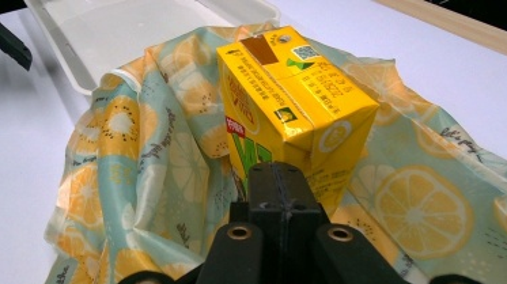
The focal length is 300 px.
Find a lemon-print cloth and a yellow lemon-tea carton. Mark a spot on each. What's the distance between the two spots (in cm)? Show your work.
Lemon-print cloth: at (436, 201), depth ≈ 14.4 cm
Yellow lemon-tea carton: at (299, 112), depth ≈ 10.6 cm
Gap across the image ≈ 8.4 cm
Depth gap = 14.4 - 10.6 = 3.8 cm
Distance = √(gap across the image² + depth gap²) = √(8.4² + 3.8²) = 9.2 cm
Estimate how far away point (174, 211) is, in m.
0.152
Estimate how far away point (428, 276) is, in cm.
15.5
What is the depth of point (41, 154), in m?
0.242
